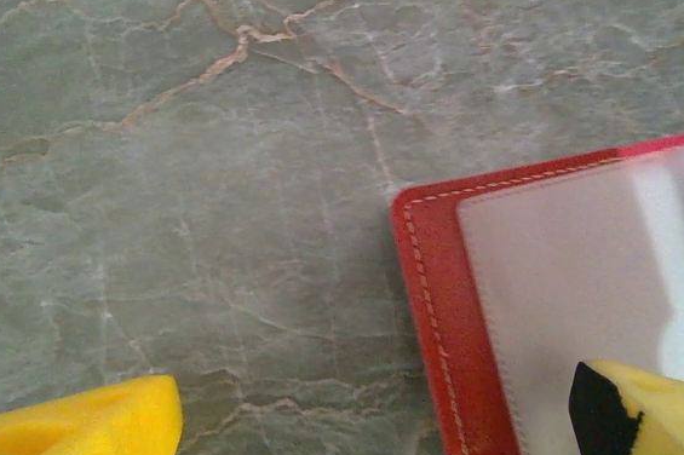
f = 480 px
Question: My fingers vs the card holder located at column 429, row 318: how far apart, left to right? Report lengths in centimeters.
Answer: Right by 1.3 cm.

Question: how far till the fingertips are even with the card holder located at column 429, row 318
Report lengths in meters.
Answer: Approximately 0.020 m.

